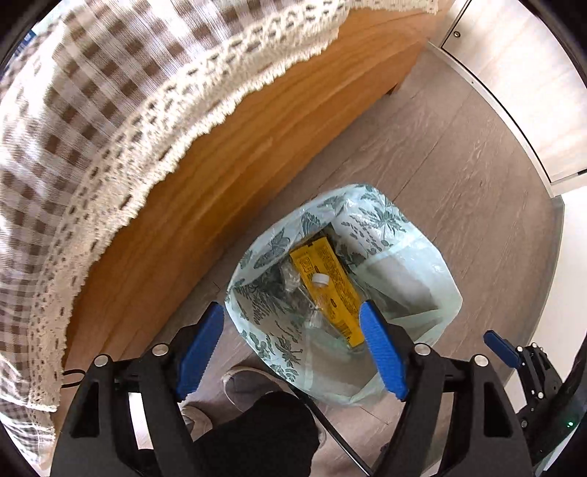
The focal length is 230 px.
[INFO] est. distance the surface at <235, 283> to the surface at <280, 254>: 6.6 cm
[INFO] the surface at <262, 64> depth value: 7.7 cm
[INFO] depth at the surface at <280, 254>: 27.4 cm
